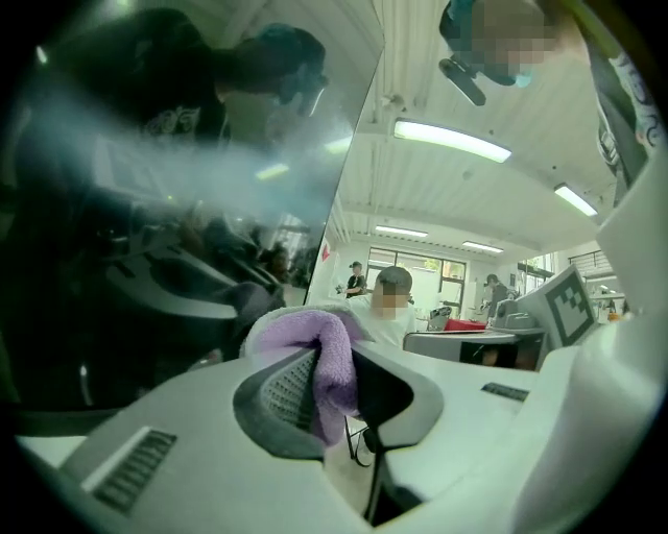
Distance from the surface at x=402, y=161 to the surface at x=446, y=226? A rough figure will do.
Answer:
1.9 meters
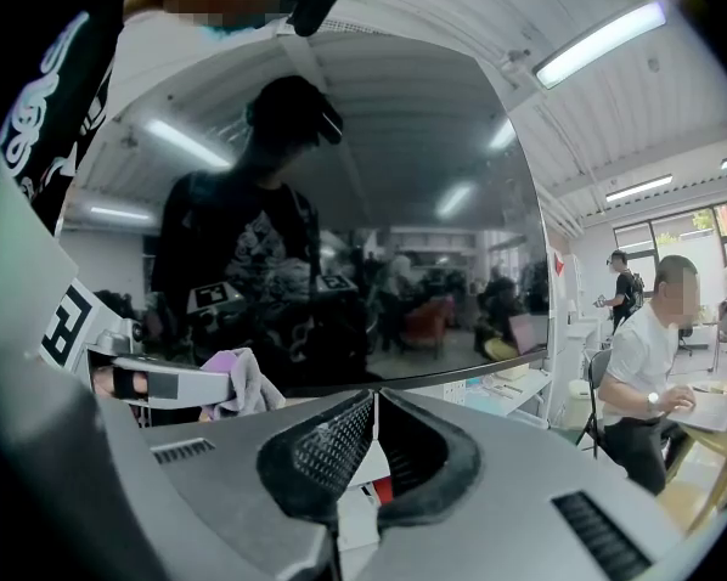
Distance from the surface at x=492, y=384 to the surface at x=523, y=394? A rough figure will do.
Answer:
0.2 meters
